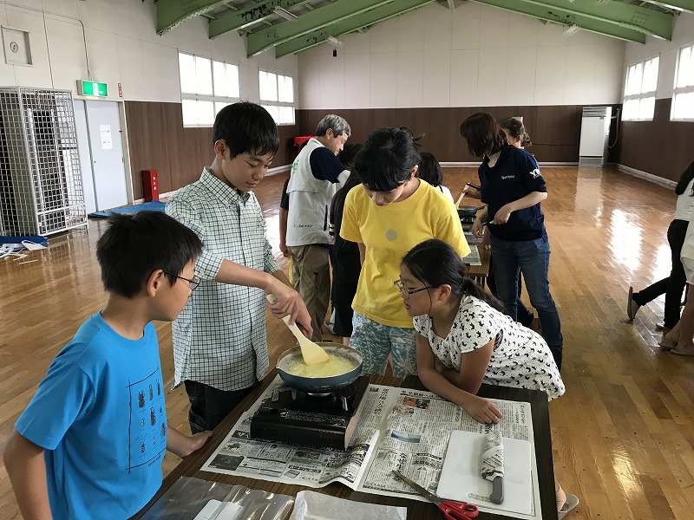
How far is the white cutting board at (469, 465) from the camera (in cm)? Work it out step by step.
Edges: (436, 492), (533, 492)
Physical size parallel to the image plane ≈ 20.4 cm
Size in pixels = 533 - 436 = 97 px
Focal length ≈ 540 px
Depth = focal length × physical size / size in pixels = 540 × 20.4 / 97 = 113.6 cm
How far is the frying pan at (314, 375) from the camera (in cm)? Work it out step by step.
Edges: (276, 367), (362, 367)
Physical size parallel to the image plane ≈ 20.0 cm
Size in pixels = 362 - 276 = 86 px
Depth = focal length × physical size / size in pixels = 540 × 20.0 / 86 = 125.6 cm
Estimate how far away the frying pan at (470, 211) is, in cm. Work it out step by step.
Edges: (456, 210), (482, 209)
Physical size parallel to the image plane ≈ 18.1 cm
Size in pixels = √((482 - 456)² + (210 - 209)²) = 26 px
Depth = focal length × physical size / size in pixels = 540 × 18.1 / 26 = 375.9 cm
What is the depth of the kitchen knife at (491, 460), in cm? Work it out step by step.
Edges: (494, 425), (494, 504)
Physical size parallel to the image plane ≈ 16.7 cm
Size in pixels = 504 - 425 = 79 px
Depth = focal length × physical size / size in pixels = 540 × 16.7 / 79 = 114.2 cm
